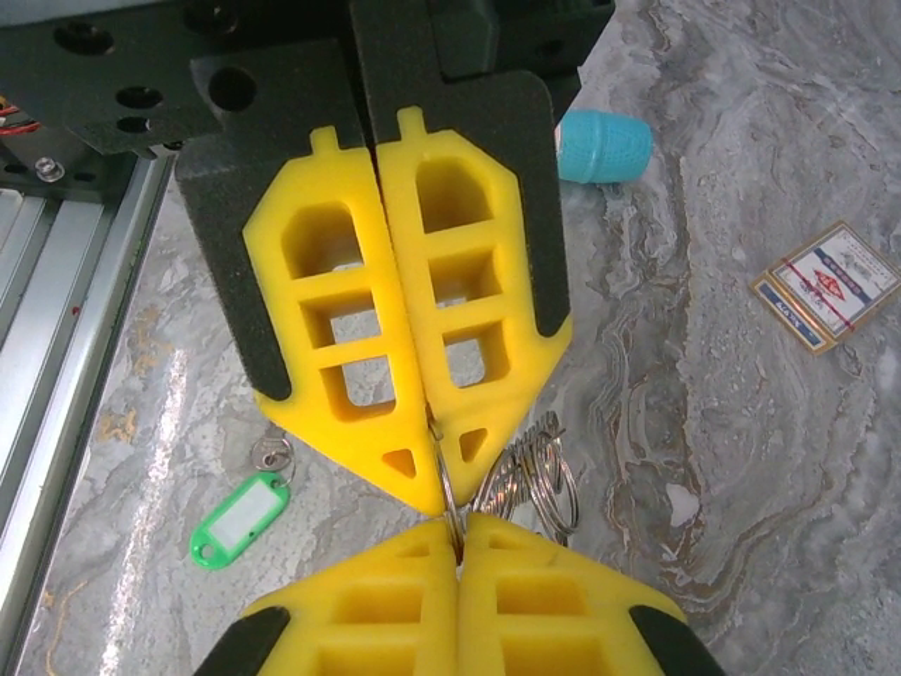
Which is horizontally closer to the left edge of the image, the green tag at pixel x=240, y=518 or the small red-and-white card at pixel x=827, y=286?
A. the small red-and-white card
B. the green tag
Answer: B.
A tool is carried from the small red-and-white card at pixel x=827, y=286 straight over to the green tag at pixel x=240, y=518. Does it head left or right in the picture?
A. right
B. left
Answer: B.
